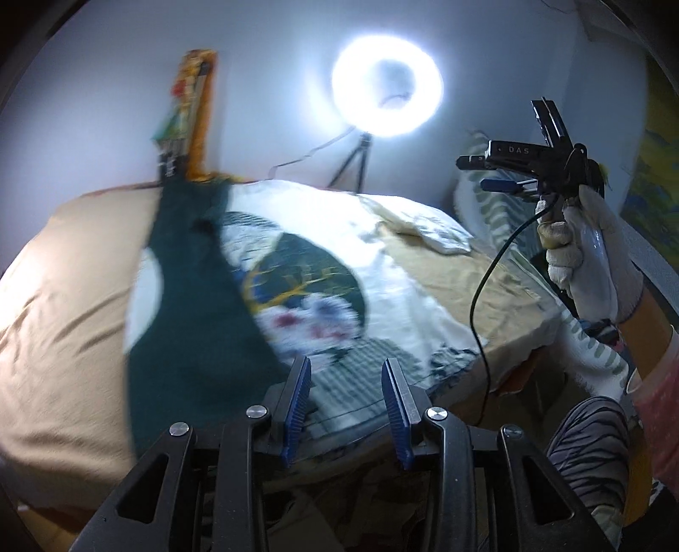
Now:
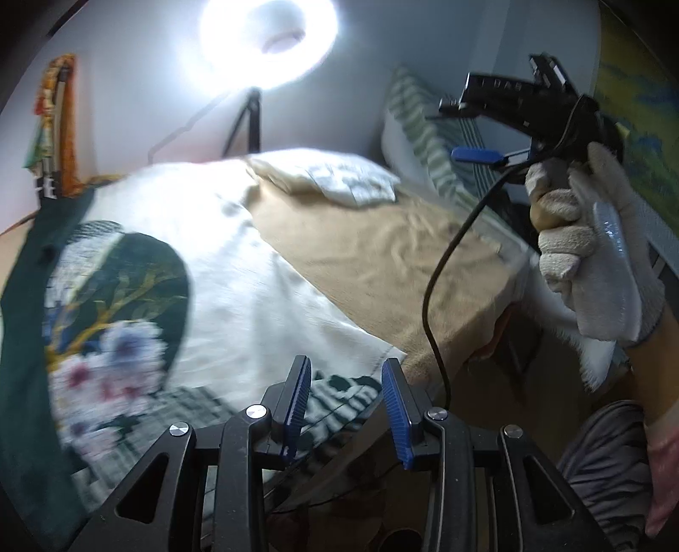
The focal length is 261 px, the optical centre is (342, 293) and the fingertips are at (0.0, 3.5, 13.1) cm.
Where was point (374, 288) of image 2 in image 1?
[464, 308]
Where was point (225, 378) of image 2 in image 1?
[399, 337]
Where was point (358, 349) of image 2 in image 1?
[464, 335]
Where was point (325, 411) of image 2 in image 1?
[451, 361]
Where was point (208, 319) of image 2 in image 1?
[378, 304]
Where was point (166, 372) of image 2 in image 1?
[361, 328]
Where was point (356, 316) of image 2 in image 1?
[458, 320]
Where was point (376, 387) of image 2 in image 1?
[474, 355]
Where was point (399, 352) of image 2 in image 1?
[482, 342]
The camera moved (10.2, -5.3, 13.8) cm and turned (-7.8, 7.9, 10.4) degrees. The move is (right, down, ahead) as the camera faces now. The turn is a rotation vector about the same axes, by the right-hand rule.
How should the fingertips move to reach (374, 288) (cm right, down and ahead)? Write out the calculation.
In image 1: (464, 308)
Lens distortion: too large to triangulate
Depth ≈ 25.5 cm
Right of the camera = (x - centre x) * depth / focal length = (374 - 342) * 25.5 / 261 = 3.1 cm
Down from the camera = (y - centre y) * depth / focal length = (288 - 293) * 25.5 / 261 = -0.5 cm
Offset = (right, down, depth) - fingertips = (3.1, -0.5, 25.5) - (0.0, 3.5, 13.1) = (3.1, -4.0, 12.4) cm
Between the fingers? no
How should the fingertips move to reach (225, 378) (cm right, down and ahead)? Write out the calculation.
In image 1: (399, 337)
Lens distortion: too large to triangulate
Depth ≈ 15.1 cm
Right of the camera ≈ -7.6 cm
Down from the camera ≈ 5.6 cm
Offset = (right, down, depth) - fingertips = (-7.6, 5.6, 15.1) - (0.0, 3.5, 13.1) = (-7.6, 2.1, 2.0) cm
Between the fingers? no
